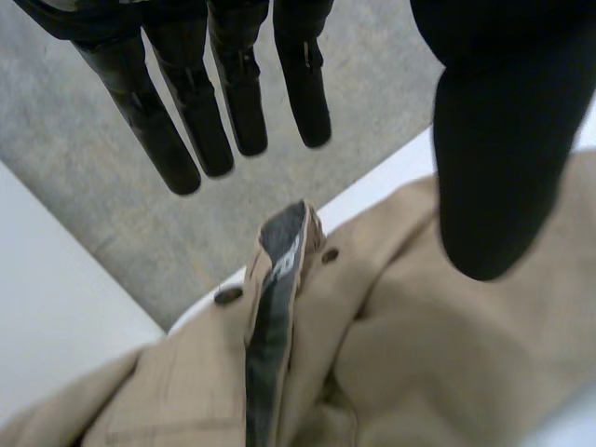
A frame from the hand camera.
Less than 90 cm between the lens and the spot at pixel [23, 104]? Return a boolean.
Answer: true
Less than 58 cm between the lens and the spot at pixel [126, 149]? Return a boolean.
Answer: true
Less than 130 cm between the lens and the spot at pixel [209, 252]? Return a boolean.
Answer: true
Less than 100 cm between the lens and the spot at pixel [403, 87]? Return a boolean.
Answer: true
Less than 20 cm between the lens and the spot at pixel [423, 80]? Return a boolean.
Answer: false
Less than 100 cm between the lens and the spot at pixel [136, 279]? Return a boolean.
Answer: true
